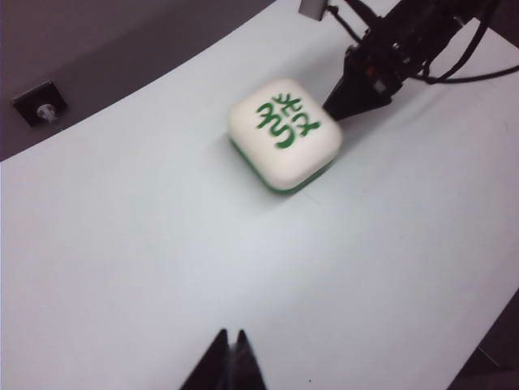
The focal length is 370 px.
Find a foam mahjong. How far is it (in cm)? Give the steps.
Pixel: (285, 134)
Edges: (247, 163), (320, 105)
Size in the image = sqrt((320 - 247)^2 + (163 - 105)^2) = 93 px
Actual size: about 9.2 cm
Depth = focal length * actual size / size in the image = 370 * 9.2 / 93 = 36.6 cm
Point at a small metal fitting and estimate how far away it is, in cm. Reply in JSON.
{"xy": [48, 112], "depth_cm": 76.8}
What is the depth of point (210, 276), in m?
0.35
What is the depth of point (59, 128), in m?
0.83
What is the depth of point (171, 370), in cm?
31.5
